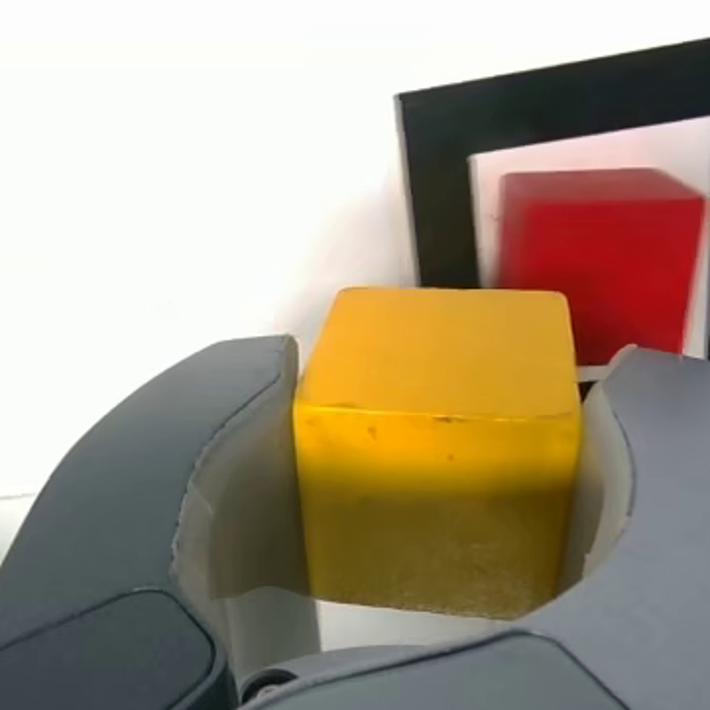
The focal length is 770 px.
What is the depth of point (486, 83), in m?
0.196
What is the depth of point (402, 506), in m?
0.108
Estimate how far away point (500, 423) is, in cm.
9.9
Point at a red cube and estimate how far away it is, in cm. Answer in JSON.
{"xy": [604, 236], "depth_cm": 17.2}
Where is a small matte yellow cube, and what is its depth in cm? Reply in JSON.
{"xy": [425, 433], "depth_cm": 10.2}
